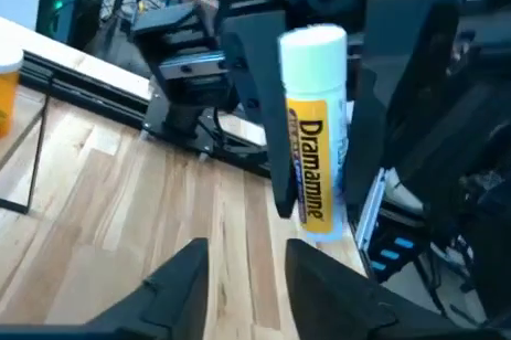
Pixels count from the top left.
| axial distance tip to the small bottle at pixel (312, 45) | 0.030 m |
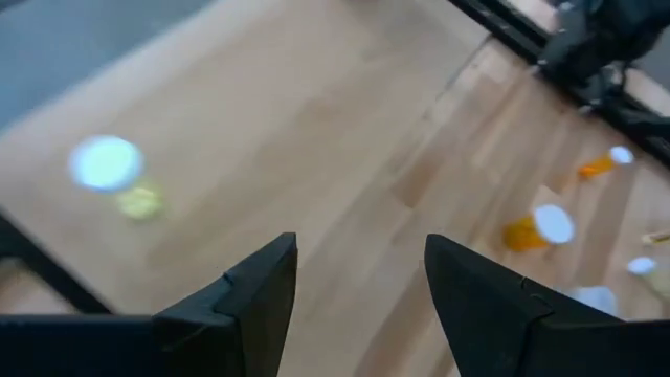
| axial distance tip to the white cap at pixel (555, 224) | 0.254 m |
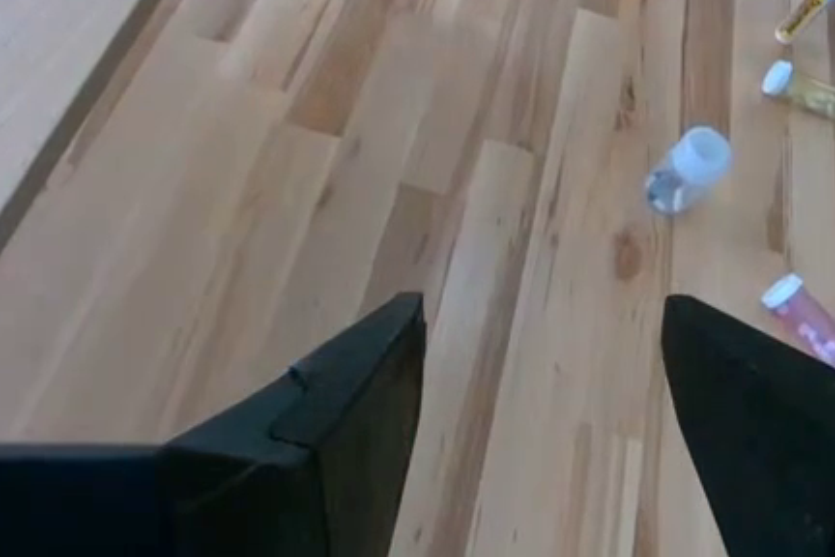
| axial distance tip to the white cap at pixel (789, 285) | 0.266 m |
